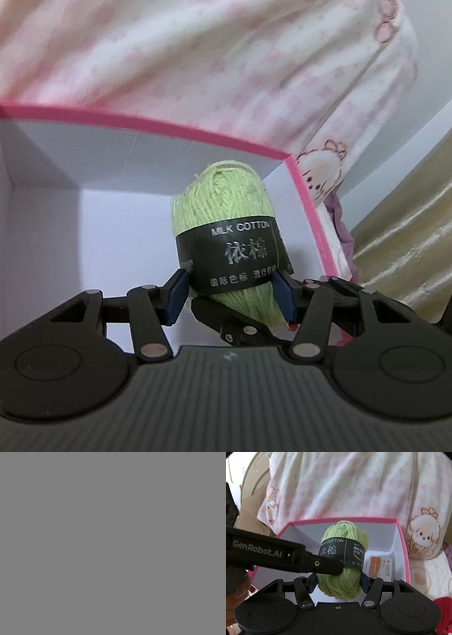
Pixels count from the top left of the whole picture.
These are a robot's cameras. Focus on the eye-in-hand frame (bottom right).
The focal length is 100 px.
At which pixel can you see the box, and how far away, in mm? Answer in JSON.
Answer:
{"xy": [402, 542], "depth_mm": 154}

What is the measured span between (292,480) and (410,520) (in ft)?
1.066

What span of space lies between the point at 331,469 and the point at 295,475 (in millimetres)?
107

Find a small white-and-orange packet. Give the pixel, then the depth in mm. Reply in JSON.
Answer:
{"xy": [380, 566], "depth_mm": 211}

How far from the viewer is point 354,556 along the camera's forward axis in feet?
0.397

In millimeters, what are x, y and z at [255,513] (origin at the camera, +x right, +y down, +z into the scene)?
(-385, -175, 364)

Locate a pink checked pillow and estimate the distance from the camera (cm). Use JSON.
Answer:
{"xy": [353, 487], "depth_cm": 21.2}

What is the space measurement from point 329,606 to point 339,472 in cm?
25.8

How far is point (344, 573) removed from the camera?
4.52 inches

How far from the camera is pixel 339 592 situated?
0.375ft

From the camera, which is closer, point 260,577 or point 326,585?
point 326,585

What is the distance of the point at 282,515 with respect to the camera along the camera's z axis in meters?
0.295

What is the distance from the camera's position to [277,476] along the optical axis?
0.766 ft

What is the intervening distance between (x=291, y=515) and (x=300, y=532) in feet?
0.209

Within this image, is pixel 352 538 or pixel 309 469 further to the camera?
pixel 309 469

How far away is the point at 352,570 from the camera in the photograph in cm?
11.7

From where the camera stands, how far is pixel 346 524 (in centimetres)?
13.6

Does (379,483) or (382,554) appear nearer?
(379,483)

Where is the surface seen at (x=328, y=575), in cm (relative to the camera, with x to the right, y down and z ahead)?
(-1.0, 2.8, 11.5)

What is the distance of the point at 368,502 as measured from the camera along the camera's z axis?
216 mm

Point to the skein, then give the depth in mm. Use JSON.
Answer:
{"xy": [344, 564], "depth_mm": 116}
